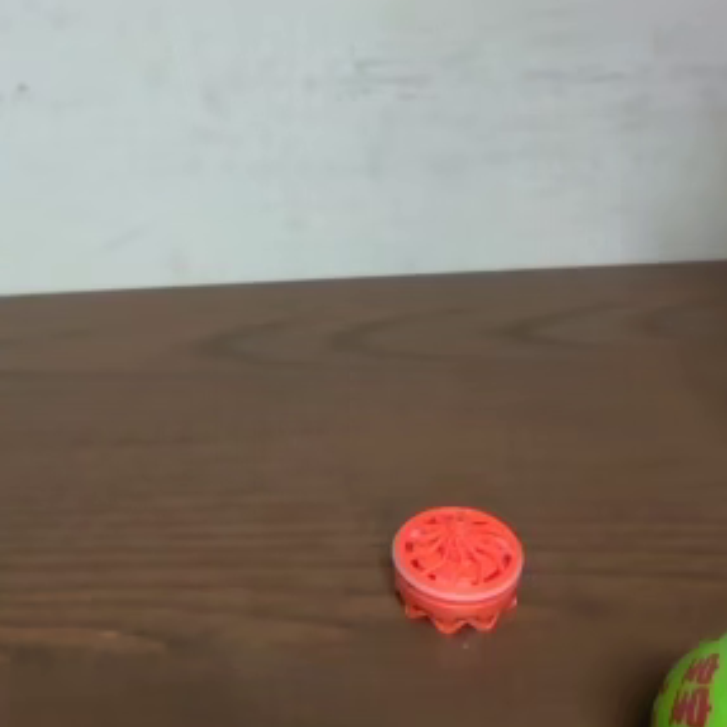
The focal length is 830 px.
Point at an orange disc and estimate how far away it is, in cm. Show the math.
Pixel: (454, 548)
Endpoints: (396, 569), (520, 569)
Span in the image = 520 - 396 = 124 px
Physical span: about 4.9 cm
Distance = focal length * physical span / span in the image = 830 * 4.9 / 124 = 32.8 cm
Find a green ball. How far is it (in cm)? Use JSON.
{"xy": [702, 695], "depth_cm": 23.2}
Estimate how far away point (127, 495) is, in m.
0.405
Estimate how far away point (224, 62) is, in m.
0.539
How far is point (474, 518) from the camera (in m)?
0.346
